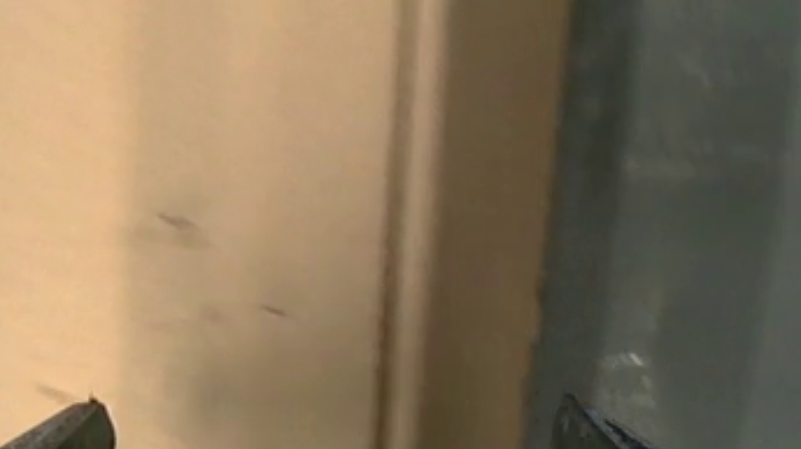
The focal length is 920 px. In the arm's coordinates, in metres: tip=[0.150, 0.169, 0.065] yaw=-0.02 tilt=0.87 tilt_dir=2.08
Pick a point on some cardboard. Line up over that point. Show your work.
Cardboard: pixel (201, 166)
Spot straight below the gripper: (331, 420)
Gap right in the picture ≈ -0.023 m
Gap up in the picture ≈ 0.041 m
Picture right, in the arm's axes = (cos(yaw), sin(yaw)) = (cos(-0.02), sin(-0.02)) = (1.000, -0.020)
Picture up, in the arm's axes = (-sin(yaw), cos(yaw)) = (0.020, 1.000)
Move = gap right × picture right + gap up × picture up = -0.023 × (1.000, -0.020) + 0.041 × (0.020, 1.000) = (-0.022, 0.041) m
Target = tip + move = (0.150, 0.169) + (-0.022, 0.041) = (0.128, 0.210) m
Length of the move = √((-0.022)² + 0.041²) = 0.047 m
Already lined up (within 0.02 m)? 0.047 ≥ 0.02, so no
